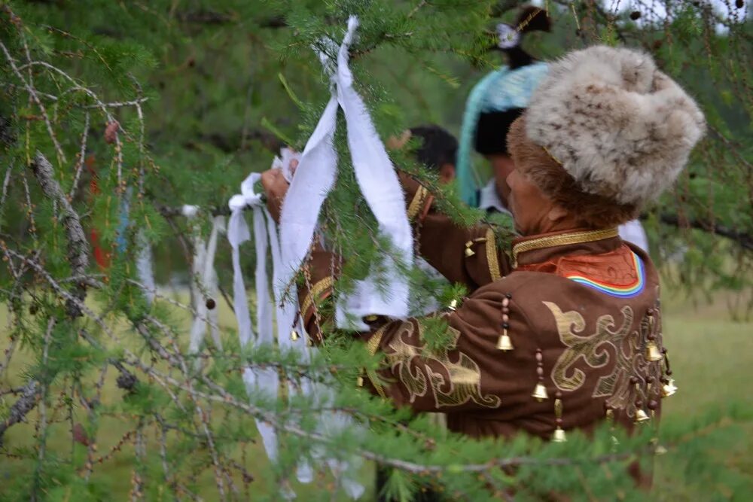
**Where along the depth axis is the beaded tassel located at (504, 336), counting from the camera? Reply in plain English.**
Somewhere near 1.94 metres.

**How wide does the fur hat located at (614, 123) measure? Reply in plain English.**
roughly 0.26 metres

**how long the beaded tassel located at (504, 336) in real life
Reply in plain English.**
My estimate is 0.09 metres.

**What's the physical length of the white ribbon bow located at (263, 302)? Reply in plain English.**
around 0.65 metres

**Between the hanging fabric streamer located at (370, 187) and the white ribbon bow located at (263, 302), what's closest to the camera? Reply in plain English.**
The hanging fabric streamer sits closer.

